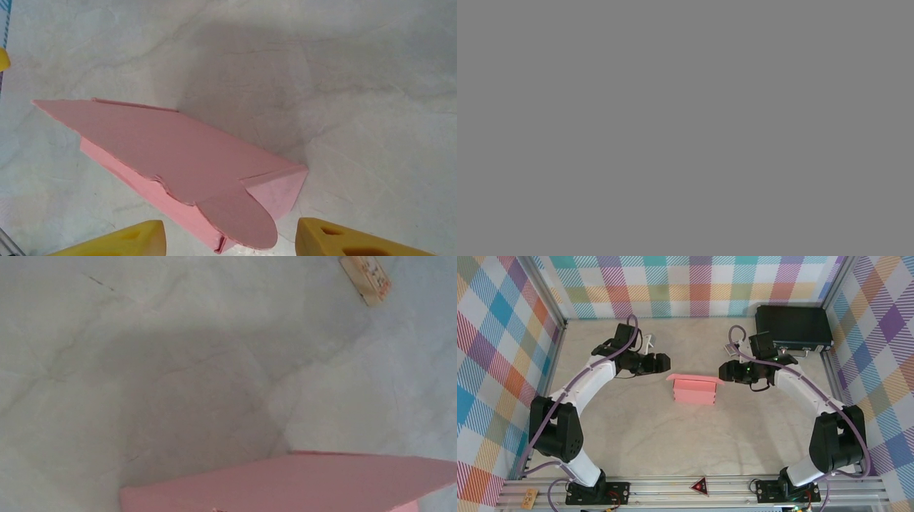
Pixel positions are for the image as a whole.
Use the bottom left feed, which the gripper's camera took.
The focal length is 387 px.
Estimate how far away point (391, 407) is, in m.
0.398
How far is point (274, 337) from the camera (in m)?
0.317
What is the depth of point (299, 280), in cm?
33.6
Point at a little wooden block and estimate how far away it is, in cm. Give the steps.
Pixel: (366, 271)
Endpoints: (351, 281), (379, 264)
Size in the image = sqrt((379 - 351)^2 + (281 - 264)^2) = 33 px
True size ≈ 3.3 cm
Depth = focal length * true size / size in the image = 387 * 3.3 / 33 = 38.7 cm
